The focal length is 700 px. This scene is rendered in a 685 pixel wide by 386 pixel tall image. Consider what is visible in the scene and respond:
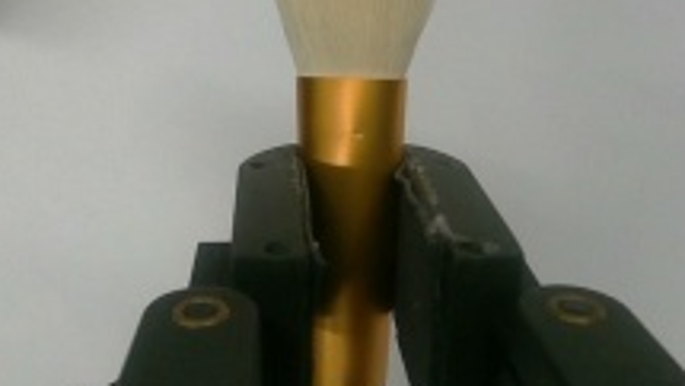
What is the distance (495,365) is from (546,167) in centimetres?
9.3

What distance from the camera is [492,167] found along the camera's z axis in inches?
6.62

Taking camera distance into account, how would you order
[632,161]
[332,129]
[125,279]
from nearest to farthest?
1. [332,129]
2. [632,161]
3. [125,279]

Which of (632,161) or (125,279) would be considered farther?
(125,279)

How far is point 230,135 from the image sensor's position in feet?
0.61

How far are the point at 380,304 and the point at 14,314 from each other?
135 millimetres

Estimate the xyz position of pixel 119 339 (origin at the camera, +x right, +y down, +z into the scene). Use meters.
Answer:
(-0.060, 0.039, 0.181)

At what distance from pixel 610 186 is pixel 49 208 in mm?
149

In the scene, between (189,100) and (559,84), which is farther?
(189,100)

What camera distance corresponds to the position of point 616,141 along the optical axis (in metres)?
0.16

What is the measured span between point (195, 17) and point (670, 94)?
4.87 inches

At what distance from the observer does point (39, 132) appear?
0.660ft

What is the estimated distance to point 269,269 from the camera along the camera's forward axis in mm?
75

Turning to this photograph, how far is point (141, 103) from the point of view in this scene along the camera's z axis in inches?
7.67

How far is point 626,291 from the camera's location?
0.512ft

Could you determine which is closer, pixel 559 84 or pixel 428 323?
pixel 428 323

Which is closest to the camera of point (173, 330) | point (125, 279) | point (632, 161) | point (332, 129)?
point (173, 330)

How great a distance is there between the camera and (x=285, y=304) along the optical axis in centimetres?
7.5

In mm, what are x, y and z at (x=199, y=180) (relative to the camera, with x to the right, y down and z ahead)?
(-39, -3, 186)

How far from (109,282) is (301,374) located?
12.5 centimetres

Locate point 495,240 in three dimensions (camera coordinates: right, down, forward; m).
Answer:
(0.017, 0.006, 0.080)

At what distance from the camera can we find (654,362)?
0.223 ft

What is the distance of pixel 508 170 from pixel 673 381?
10.5 centimetres
